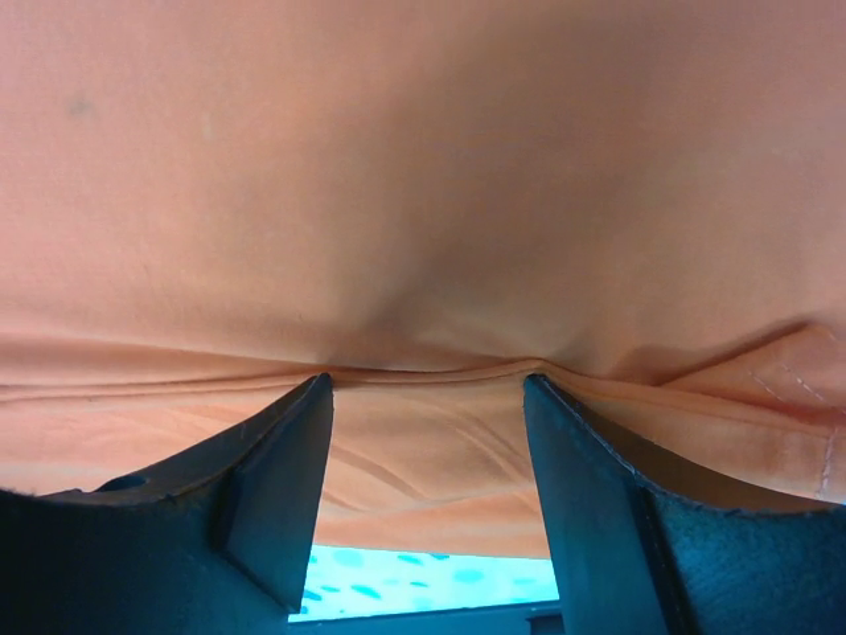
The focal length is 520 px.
In the left-right direction, how far is the orange cloth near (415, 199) from the fingers? In mm, please. A rough figure will do.
3 mm left
how much further does the gripper need to advance to be level with the orange cloth
In mm, please. A rough figure will do.
15 mm
